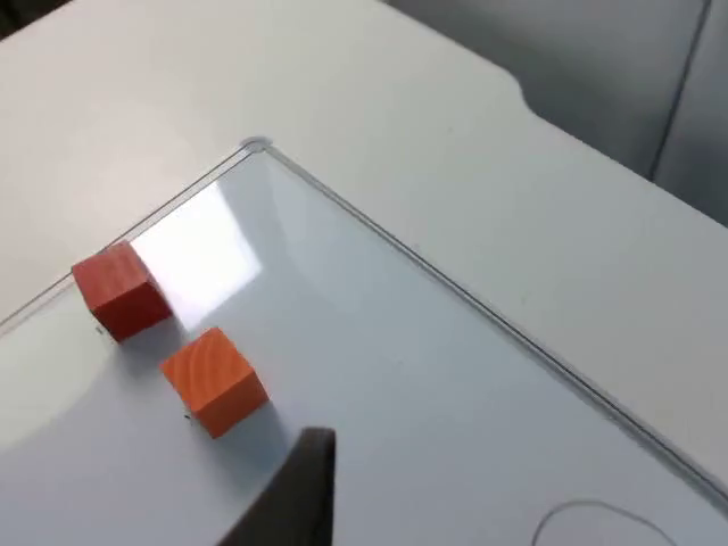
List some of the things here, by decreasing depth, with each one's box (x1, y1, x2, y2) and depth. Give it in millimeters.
1. red wooden cube: [72, 241, 172, 341]; 528 mm
2. whiteboard: [0, 150, 728, 546]; 493 mm
3. orange wooden cube: [162, 328, 268, 438]; 465 mm

